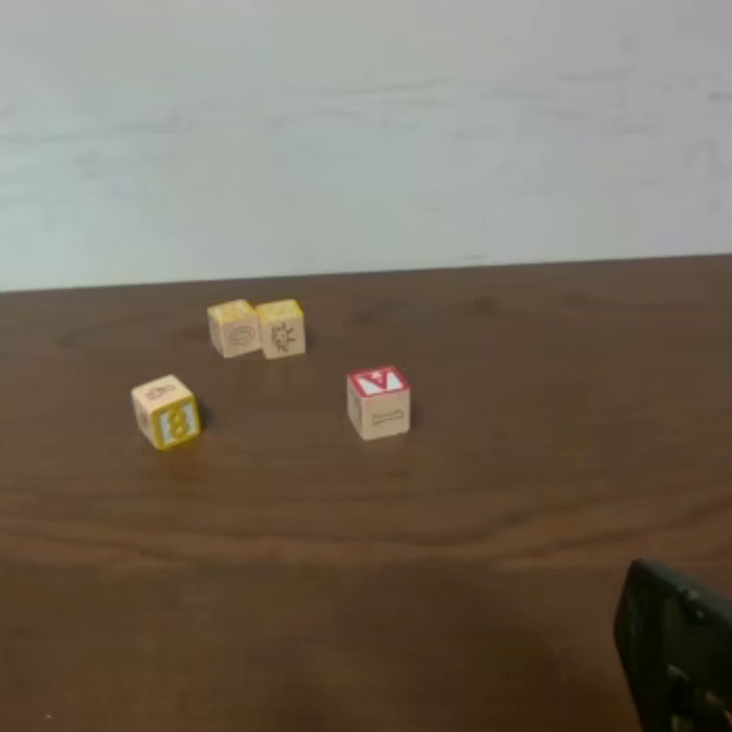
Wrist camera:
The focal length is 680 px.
The left/right displacement of the pale block seen at <235, 323> relative to the tool tip is 2.6 cm left.
